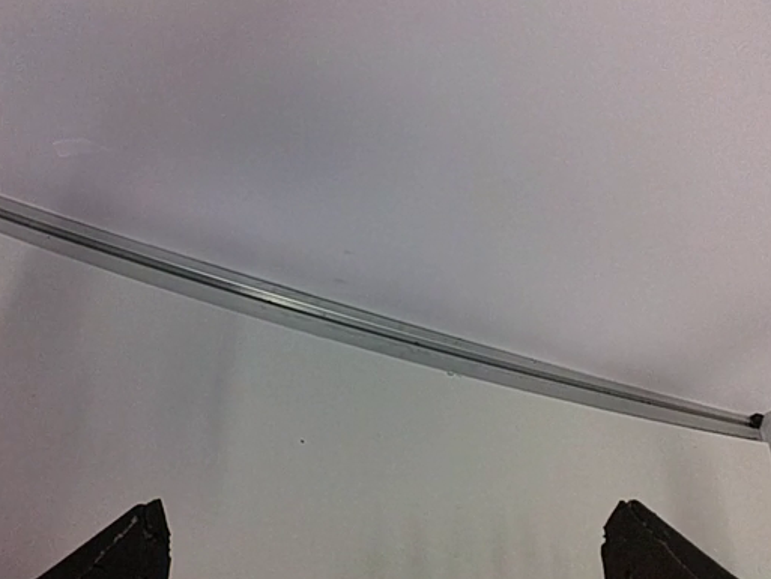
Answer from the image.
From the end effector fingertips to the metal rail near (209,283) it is 31.0 cm.
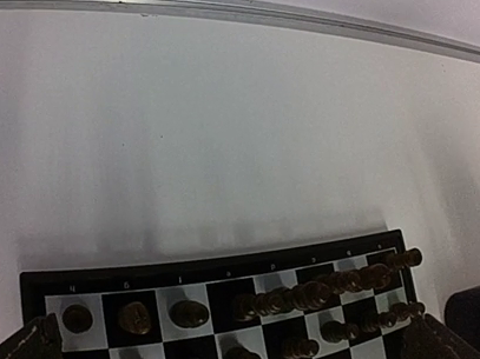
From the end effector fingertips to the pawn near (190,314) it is 13.0 cm.
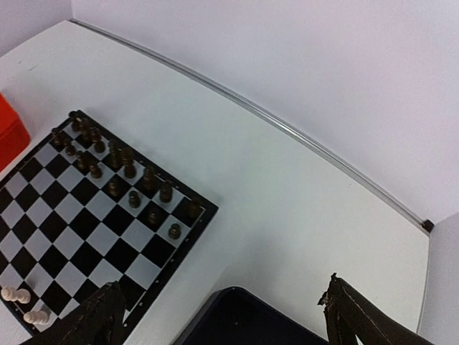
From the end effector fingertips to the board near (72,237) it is 24.9 cm.
